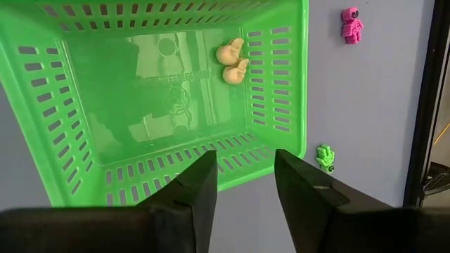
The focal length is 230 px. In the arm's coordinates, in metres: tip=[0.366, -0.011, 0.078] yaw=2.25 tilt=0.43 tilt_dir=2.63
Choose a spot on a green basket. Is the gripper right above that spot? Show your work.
Green basket: at (169, 105)
Spot straight below the gripper: (196, 129)
Gap right in the image: about -0.021 m
Gap up in the image: about 0.021 m
Image right, in the arm's axes = (cos(yaw), sin(yaw)) = (cos(2.25), sin(2.25)) = (-0.628, 0.778)
Image up, in the arm's axes = (-sin(yaw), cos(yaw)) = (-0.778, -0.628)
Move = gap right * image right + gap up * image up = -0.021 * (-0.628, 0.778) + 0.021 * (-0.778, -0.628) = (-0.003, -0.030) m
New position = tip + move = (0.366, -0.011) + (-0.003, -0.030) = (0.363, -0.041) m
Length of the move = sqrt((-0.003)^2 + (-0.030)^2) = 0.030 m
Lined up (within 0.02 m)? 0.030 >= 0.02, so no
